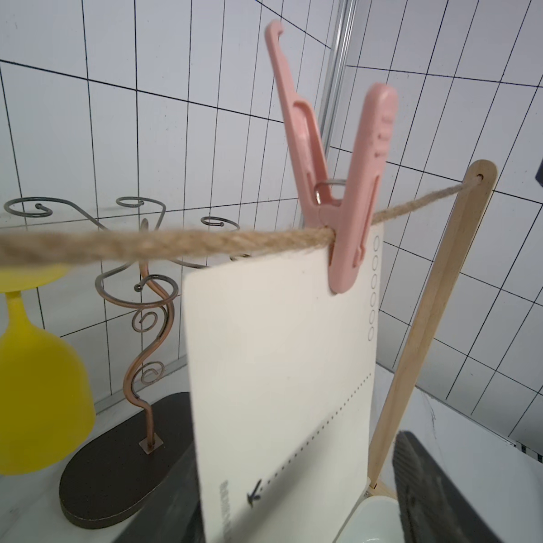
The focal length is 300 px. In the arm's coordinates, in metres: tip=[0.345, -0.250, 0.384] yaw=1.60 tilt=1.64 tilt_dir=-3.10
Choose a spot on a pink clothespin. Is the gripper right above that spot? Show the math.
Pink clothespin: at (346, 213)
Spot straight below the gripper: (290, 481)
Error right in the image ≈ 0.003 m
Error up in the image ≈ 0.027 m
Image right, in the arm's axes = (cos(yaw), sin(yaw)) = (cos(1.60), sin(1.60)) = (-0.029, 1.000)
Image up, in the arm's axes = (-sin(yaw), cos(yaw)) = (-1.000, -0.029)
Move = error right * image right + error up * image up = 0.003 * (-0.029, 1.000) + 0.027 * (-1.000, -0.029) = (-0.027, 0.002) m
Goal = tip + move = (0.345, -0.250) + (-0.027, 0.002) = (0.318, -0.248) m
Distance to move = sqrt((-0.027)^2 + 0.002^2) = 0.027 m
Lined up (within 0.02 m)? 0.027 >= 0.02, so no
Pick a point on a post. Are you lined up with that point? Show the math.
Post: at (470, 204)
Spot straight below the gripper: (290, 481)
Error right in the image ≈ 0.160 m
Error up in the image ≈ 0.233 m
Image right, in the arm's axes = (cos(yaw), sin(yaw)) = (cos(1.60), sin(1.60)) = (-0.029, 1.000)
Image up, in the arm's axes = (-sin(yaw), cos(yaw)) = (-1.000, -0.029)
Move = error right * image right + error up * image up = 0.160 * (-0.029, 1.000) + 0.233 * (-1.000, -0.029) = (-0.238, 0.153) m
Goal = tip + move = (0.345, -0.250) + (-0.238, 0.153) = (0.107, -0.097) m
Distance to move = sqrt((-0.238)^2 + 0.153^2) = 0.283 m
Lined up (within 0.02 m)? 0.283 >= 0.02, so no
